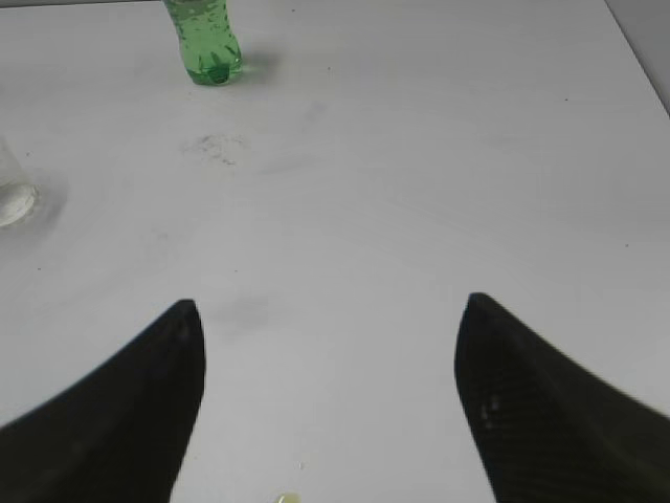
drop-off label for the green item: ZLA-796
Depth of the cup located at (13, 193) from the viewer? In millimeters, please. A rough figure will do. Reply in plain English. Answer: 450 mm or so.
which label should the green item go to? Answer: ZLA-796
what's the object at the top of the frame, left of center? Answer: It's a translucent green object that looks like a bottle or a glass.
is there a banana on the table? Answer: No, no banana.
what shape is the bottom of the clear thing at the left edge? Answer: Its bottom is round.
